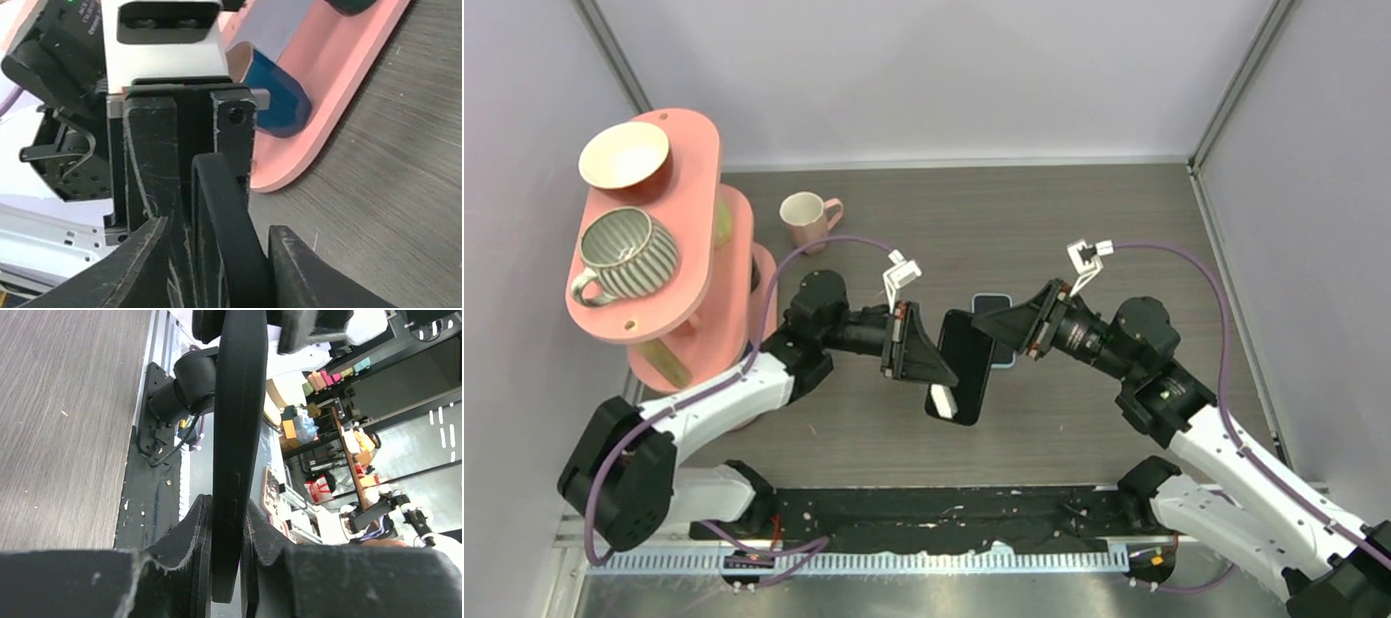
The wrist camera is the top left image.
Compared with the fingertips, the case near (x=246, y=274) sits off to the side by 0.009 meters right.
